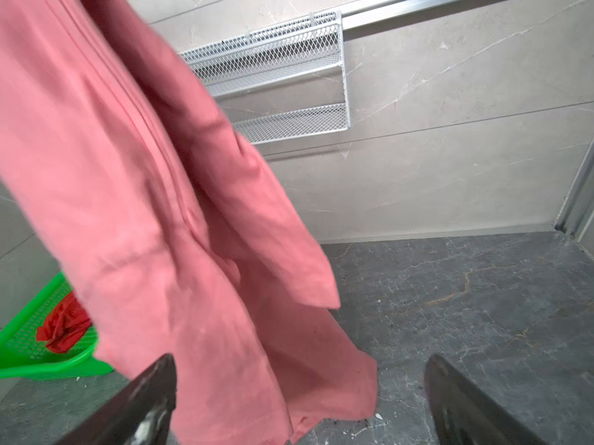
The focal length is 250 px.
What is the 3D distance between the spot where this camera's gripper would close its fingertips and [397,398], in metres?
0.342

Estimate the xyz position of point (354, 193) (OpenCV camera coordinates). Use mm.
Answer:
(132, -63, 569)

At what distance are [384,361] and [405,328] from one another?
6.7cm

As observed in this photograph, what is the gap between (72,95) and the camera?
0.108 m

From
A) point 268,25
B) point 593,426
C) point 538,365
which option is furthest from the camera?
point 268,25

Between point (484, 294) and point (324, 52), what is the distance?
469 millimetres

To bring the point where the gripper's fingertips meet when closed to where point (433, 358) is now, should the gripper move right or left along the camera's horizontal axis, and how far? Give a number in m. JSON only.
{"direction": "right", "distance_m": 0.048}

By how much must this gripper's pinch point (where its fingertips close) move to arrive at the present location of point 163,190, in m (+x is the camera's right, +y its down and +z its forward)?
(-0.069, -0.066, 0.035)

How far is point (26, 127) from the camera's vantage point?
11.0cm

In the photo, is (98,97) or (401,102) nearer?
(98,97)

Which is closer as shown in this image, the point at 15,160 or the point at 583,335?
the point at 15,160

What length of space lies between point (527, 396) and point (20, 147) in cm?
52.8

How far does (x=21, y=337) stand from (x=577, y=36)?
1.090 metres

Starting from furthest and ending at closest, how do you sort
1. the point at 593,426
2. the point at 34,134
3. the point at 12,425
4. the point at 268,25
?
the point at 12,425, the point at 268,25, the point at 593,426, the point at 34,134

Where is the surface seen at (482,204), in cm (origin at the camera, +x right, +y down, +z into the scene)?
(40.5, -3.7, 53.5)

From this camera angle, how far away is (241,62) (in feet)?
1.413

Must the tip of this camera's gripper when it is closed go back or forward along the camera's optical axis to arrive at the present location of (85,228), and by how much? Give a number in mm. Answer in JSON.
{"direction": "forward", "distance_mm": 31}

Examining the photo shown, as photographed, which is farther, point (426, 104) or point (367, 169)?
point (367, 169)

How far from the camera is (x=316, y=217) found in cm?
62.3

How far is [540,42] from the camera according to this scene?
37.4 centimetres

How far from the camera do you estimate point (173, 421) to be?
15.1 cm

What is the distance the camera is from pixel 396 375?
36.9cm

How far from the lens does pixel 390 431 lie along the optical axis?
32.1cm

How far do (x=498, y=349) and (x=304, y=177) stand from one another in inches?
17.41

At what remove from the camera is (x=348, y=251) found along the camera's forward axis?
58.4 cm

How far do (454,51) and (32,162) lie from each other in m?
0.522

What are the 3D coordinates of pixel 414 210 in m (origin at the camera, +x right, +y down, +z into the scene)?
(0.272, -0.025, 0.571)
